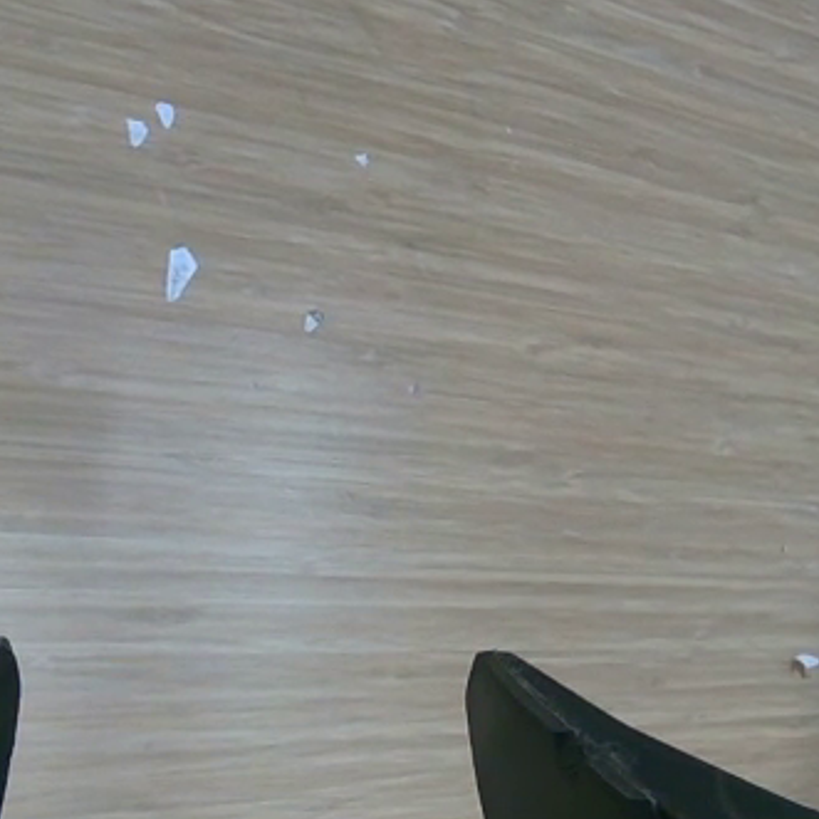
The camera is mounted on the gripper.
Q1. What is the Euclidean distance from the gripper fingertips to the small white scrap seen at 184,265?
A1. 18.1 centimeters

